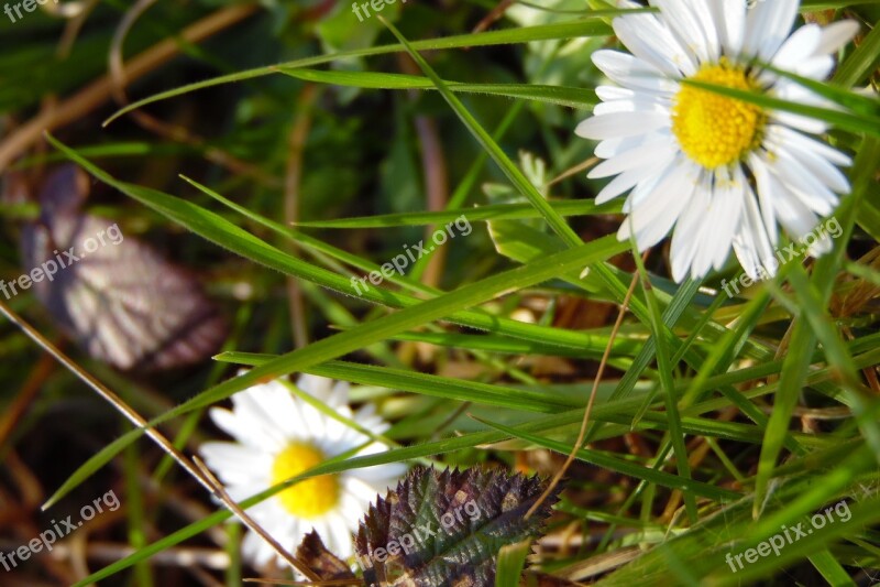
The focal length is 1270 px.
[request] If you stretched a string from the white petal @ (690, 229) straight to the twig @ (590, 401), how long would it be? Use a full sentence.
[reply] Measured in 3D, the distance from the white petal @ (690, 229) to the twig @ (590, 401) is 0.016 meters.
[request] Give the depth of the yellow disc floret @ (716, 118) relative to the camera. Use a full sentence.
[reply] As far as I can tell, the yellow disc floret @ (716, 118) is 0.098 meters from the camera.
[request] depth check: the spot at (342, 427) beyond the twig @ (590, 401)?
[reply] yes
